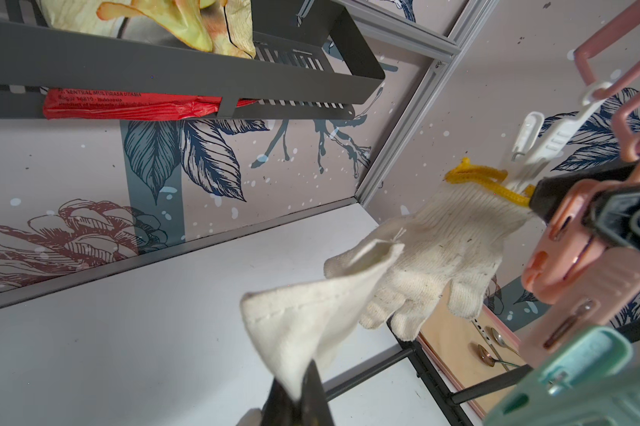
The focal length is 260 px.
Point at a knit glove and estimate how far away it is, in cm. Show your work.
Location: (452, 235)
Edges: (409, 215), (476, 316)
Size in the image = sqrt((476 - 409)**2 + (316 - 215)**2) = 121 px
True size ~ 8.8 cm
Depth = focal length * true size / size in the image = 260 * 8.8 / 121 = 18.9 cm
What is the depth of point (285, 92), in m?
0.246
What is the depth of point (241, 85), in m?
0.215
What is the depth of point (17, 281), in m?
0.393
